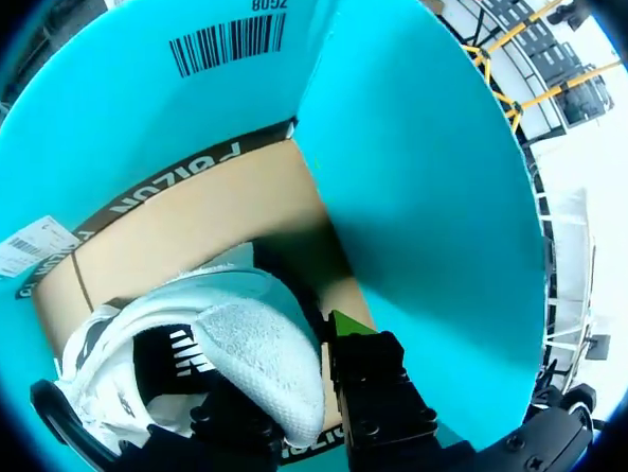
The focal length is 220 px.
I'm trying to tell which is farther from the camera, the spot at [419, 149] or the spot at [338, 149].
The spot at [338, 149].
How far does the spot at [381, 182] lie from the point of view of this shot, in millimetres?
93 millimeters.
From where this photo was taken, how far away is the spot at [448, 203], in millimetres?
63 millimeters.
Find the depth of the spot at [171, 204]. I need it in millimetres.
152 millimeters.
